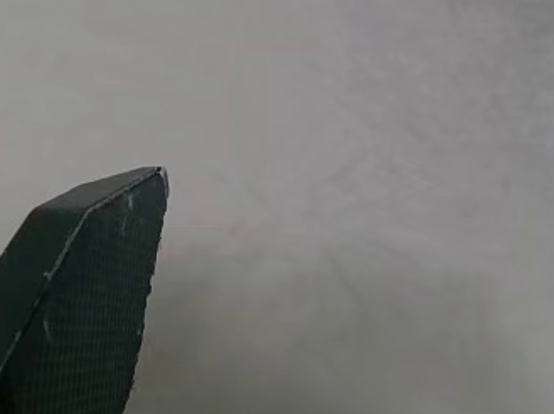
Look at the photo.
Depth to the spot at pixel (381, 396), please.
1) 26.3 inches 2) 6.5 inches 3) 16.5 inches 4) 10.3 inches
2

Give the depth of the spot at pixel (433, 291) relative to the camera.
1) 3.8 inches 2) 7.3 inches 3) 1.1 inches 4) 2.0 inches
2

The spot at pixel (489, 216) vs the spot at pixel (470, 355): is the first one nearer the camera?
1) Yes 2) No
2

Depth estimate for the spot at pixel (521, 322), please.
1) 3.7 inches 2) 13.0 inches 3) 7.0 inches 4) 2.0 inches
3

Depth estimate for the spot at pixel (300, 105), please.
1) 29.1 inches 2) 9.6 inches 3) 16.7 inches
2

Find the distance between the spot at pixel (381, 396) and the spot at pixel (470, 355).
1) 1.0 inches 2) 0.6 inches
1

Can you tell how far the spot at pixel (287, 323) is from the camera?
1) 7.1 inches 2) 4.8 inches 3) 10.4 inches
1

